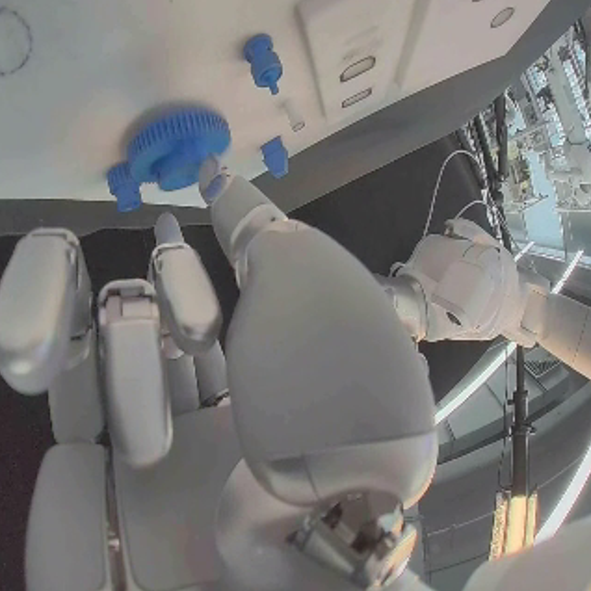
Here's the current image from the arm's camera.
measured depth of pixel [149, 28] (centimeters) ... 5
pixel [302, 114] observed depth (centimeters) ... 17
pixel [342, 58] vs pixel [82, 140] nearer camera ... pixel [82, 140]
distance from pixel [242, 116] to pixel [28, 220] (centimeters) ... 17
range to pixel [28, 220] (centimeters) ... 11
